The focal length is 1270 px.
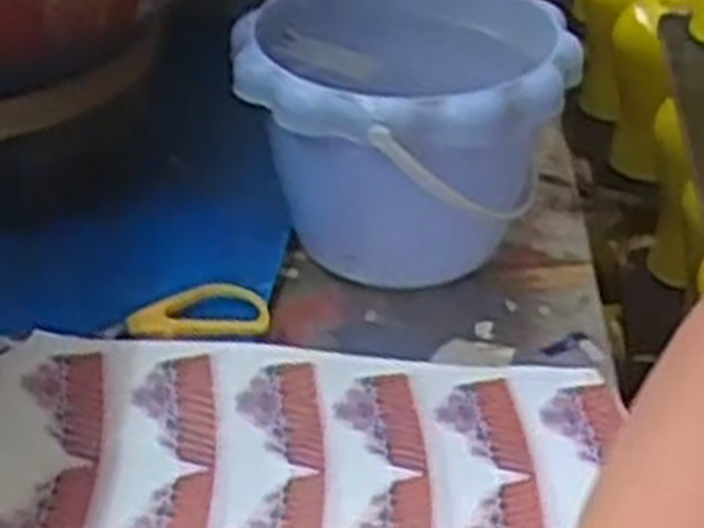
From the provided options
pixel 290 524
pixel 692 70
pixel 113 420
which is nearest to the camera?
pixel 290 524

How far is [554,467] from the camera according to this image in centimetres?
51.8

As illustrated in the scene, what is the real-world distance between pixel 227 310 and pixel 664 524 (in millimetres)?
326

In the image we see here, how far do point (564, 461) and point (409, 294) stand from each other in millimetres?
131

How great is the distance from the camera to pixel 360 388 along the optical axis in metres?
0.553

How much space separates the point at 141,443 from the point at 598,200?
0.867 metres

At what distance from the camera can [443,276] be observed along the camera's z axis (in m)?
0.611

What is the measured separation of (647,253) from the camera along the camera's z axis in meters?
1.255

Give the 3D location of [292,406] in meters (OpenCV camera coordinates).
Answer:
(-0.025, 0.061, 0.539)

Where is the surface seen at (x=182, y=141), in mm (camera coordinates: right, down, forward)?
(-98, -70, 737)

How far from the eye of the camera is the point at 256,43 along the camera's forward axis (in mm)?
572

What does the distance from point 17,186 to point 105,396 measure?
138 millimetres

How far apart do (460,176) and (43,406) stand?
203 mm

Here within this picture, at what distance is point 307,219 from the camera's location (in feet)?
2.003

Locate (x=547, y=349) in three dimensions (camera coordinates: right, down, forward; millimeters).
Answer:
(89, 39, 578)

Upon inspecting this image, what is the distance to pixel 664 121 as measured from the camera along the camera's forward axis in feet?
3.529

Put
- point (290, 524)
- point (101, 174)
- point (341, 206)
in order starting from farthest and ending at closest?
point (101, 174) > point (341, 206) > point (290, 524)

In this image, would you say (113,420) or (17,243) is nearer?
(113,420)

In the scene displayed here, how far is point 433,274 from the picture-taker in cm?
61.1

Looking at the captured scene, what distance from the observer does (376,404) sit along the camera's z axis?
54.6 centimetres

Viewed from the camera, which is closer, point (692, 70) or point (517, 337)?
point (517, 337)

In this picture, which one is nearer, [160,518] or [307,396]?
[160,518]

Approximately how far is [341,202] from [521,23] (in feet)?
0.447
